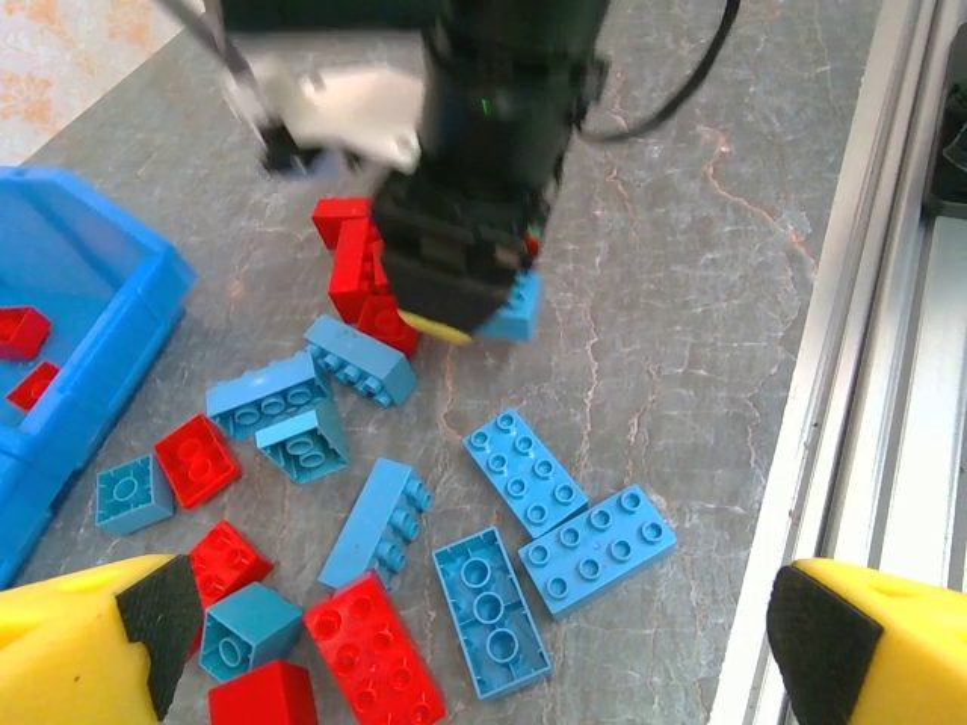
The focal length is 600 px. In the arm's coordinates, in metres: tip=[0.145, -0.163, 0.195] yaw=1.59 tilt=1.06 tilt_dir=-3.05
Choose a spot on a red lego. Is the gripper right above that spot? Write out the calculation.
Red lego: at (360, 635)
Where the gripper would land: (551, 699)
Gap right in the image ≈ -0.074 m
Gap up in the image ≈ 0.020 m
Image right, in the arm's axes = (cos(yaw), sin(yaw)) = (cos(1.59), sin(1.59)) = (-0.019, 1.000)
Image up, in the arm's axes = (-sin(yaw), cos(yaw)) = (-1.000, -0.019)
Move = gap right × image right + gap up × image up = -0.074 × (-0.019, 1.000) + 0.020 × (-1.000, -0.019) = (-0.019, -0.074) m
New position = tip + move = (0.145, -0.163) + (-0.019, -0.074) = (0.126, -0.237) m
Length of the move = √((-0.019)² + (-0.074)²) = 0.076 m
Lined up (within 0.02 m)? 0.076 ≥ 0.02, so no
